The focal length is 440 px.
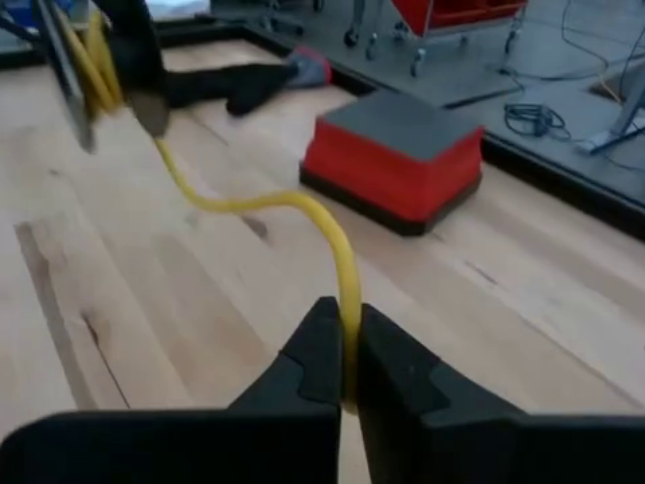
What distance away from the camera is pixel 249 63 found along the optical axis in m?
0.51

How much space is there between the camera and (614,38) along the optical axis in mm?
3824

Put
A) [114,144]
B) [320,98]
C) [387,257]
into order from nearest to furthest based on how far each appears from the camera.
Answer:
[387,257] → [114,144] → [320,98]

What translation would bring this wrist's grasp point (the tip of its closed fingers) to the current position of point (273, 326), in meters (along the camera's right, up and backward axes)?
(-0.033, -0.026, -0.124)

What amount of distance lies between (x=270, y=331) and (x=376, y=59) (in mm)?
3134

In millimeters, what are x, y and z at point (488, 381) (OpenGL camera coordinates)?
(82, -69, -218)

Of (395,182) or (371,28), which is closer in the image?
(395,182)

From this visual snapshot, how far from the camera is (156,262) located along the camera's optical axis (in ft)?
0.86

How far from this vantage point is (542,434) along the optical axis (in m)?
0.04

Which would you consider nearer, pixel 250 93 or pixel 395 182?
pixel 395 182

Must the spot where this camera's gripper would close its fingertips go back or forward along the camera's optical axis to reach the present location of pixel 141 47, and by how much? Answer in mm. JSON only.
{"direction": "forward", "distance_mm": 70}

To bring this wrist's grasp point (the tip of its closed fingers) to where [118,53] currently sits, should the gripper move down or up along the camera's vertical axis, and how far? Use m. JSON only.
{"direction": "up", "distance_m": 0.098}

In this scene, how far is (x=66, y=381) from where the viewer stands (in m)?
0.20

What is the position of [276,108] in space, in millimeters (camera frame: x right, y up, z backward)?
(-50, 141, -457)

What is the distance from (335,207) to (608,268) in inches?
7.40

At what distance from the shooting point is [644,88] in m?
2.24

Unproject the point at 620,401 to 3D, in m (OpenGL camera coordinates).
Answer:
(0.144, -0.077, -0.214)

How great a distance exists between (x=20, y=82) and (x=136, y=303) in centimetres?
38.4

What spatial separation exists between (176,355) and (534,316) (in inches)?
7.84

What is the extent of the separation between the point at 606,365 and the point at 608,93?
327.9 centimetres

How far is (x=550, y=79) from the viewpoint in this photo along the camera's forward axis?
303.7 centimetres

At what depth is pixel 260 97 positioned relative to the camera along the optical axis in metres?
0.46

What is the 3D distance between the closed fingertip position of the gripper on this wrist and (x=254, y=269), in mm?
164

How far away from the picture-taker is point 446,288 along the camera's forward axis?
0.27 meters

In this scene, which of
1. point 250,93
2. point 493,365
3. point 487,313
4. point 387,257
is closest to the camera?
point 493,365

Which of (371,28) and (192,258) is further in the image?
(371,28)

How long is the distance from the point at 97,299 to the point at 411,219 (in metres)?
0.20
